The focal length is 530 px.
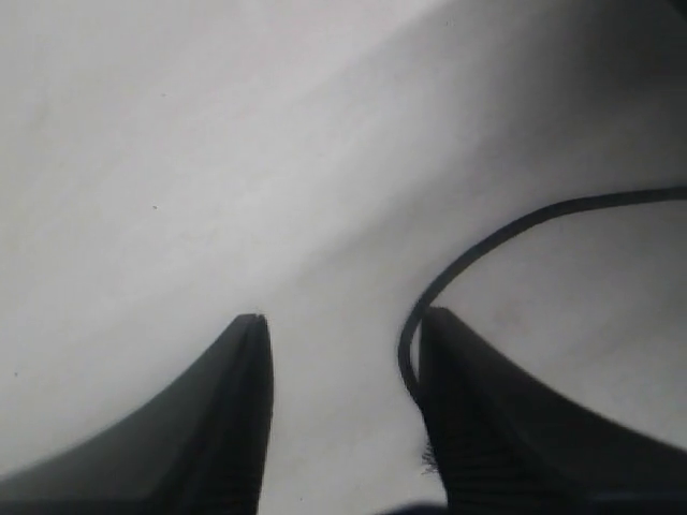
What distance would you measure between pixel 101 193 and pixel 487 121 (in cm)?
23.3

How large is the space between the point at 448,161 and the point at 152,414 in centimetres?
24.6

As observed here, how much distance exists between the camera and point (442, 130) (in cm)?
29.6

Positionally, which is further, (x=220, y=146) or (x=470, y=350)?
(x=220, y=146)

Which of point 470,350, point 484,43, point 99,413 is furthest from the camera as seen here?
point 99,413

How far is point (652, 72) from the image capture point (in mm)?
280

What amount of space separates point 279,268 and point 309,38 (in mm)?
134

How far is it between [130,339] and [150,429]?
0.930 ft

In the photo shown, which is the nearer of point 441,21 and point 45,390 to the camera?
point 441,21

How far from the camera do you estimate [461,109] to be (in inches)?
11.56

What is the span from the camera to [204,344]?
0.327 metres

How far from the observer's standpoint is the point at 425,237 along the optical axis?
30.3 cm

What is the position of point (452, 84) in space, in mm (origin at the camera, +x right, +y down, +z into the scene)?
(61, -83, 293)

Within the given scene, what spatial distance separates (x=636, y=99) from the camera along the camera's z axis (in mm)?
282

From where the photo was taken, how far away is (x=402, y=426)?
0.316 metres

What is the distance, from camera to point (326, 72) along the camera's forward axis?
30.2 cm

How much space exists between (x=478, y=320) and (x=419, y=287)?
3.8cm

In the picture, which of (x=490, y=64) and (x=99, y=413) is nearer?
(x=490, y=64)

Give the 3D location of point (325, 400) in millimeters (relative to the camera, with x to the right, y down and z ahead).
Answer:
(-10, 101, 320)

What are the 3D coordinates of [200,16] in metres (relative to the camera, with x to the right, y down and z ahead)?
(-0.082, -0.126, 0.308)

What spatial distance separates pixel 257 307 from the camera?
1.050 feet

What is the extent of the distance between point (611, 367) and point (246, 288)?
8.39 inches

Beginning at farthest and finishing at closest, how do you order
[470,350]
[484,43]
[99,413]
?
[99,413], [484,43], [470,350]
